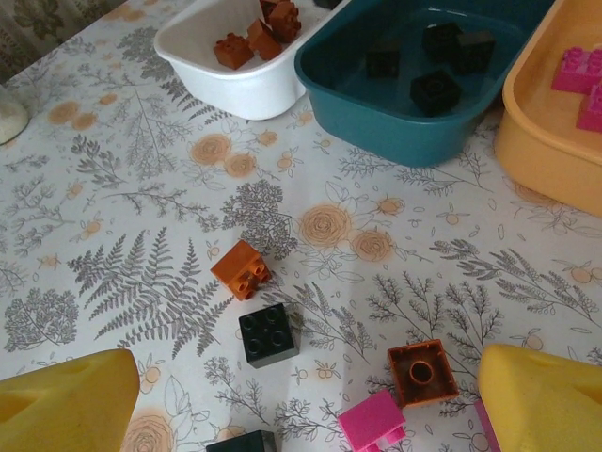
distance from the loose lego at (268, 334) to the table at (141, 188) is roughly 20cm
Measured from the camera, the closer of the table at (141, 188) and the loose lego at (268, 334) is the loose lego.
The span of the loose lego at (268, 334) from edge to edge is 3cm.
